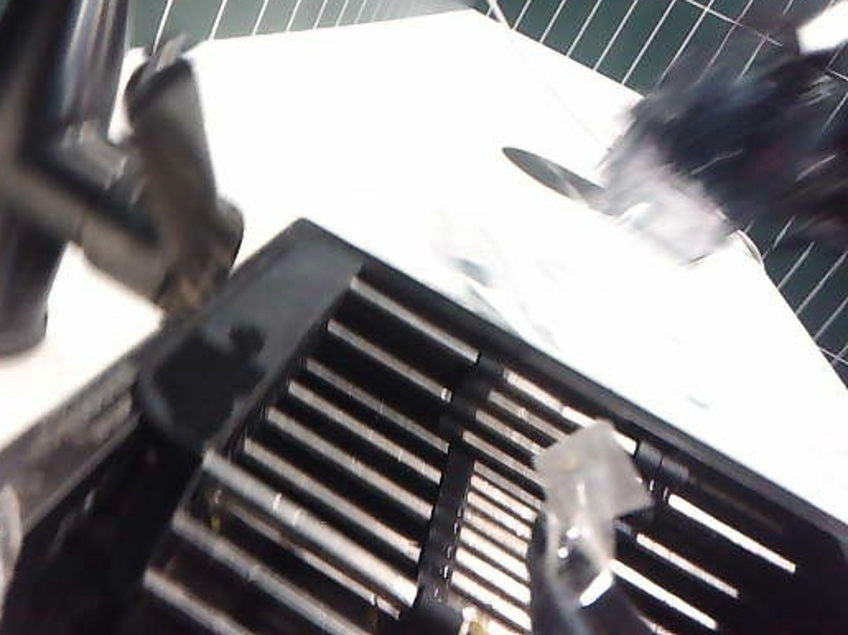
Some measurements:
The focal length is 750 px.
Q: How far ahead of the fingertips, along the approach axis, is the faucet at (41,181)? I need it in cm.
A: 13 centimetres
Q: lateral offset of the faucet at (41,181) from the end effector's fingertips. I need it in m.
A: left: 0.08 metres
